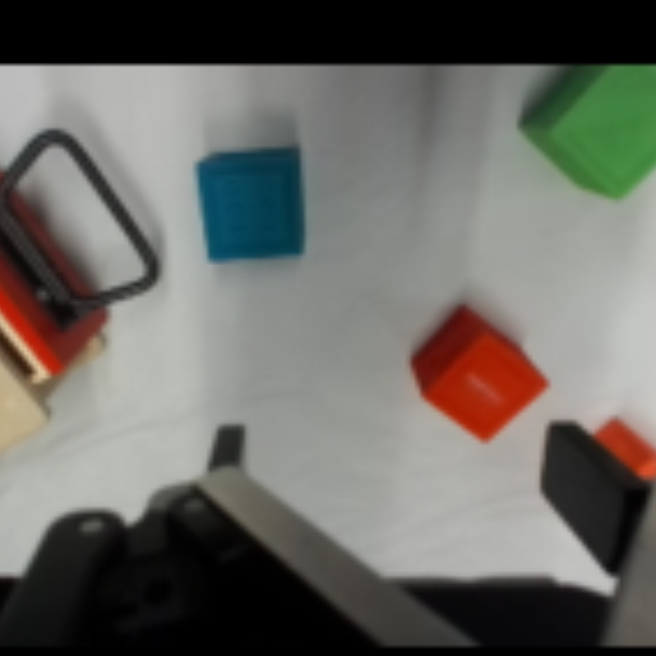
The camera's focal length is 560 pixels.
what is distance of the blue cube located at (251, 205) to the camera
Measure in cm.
The depth is 31.3 centimetres.
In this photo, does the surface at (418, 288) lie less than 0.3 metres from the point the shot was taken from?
No.
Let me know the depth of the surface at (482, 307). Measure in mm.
385 millimetres from the camera.
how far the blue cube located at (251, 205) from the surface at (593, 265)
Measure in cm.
Around 22.4 centimetres, point to point.
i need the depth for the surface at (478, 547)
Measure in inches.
Estimated at 17.9 inches.
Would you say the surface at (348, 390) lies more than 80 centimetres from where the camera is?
No.
